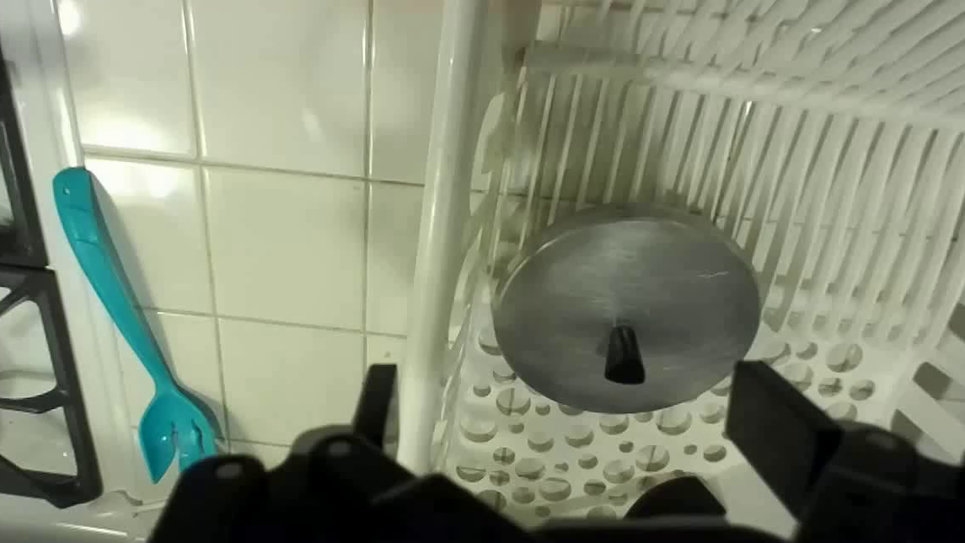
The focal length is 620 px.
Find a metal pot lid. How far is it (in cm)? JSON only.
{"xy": [629, 287], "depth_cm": 35.9}
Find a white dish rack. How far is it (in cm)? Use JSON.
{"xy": [438, 254], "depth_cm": 30.4}
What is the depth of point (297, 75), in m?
0.381
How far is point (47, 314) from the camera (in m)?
0.471
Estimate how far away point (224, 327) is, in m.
0.462
